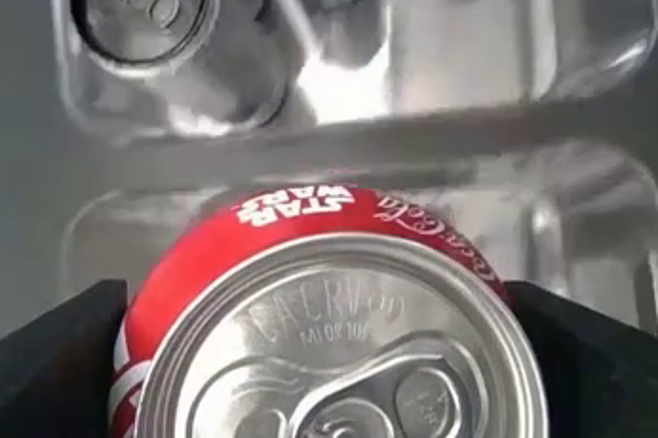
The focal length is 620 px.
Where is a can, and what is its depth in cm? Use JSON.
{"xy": [328, 397], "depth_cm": 7.6}
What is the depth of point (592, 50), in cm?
34.3
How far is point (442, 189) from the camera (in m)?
0.36
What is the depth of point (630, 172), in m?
0.34
